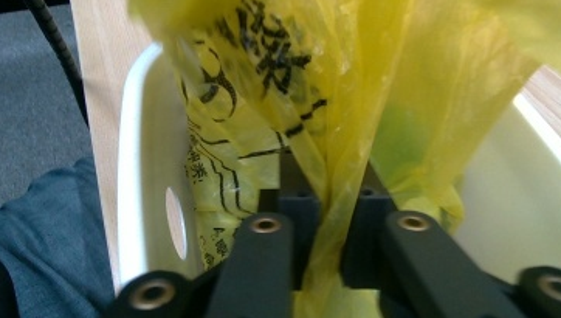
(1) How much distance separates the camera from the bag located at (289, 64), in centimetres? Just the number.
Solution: 8.4
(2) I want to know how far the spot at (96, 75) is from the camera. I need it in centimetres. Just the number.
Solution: 33.1
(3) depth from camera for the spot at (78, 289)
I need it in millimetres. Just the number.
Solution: 284
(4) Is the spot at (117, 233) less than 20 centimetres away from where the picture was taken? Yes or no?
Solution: No
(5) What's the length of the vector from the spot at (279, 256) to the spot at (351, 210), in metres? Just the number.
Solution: 0.027
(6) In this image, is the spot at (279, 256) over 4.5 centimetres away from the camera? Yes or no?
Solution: Yes
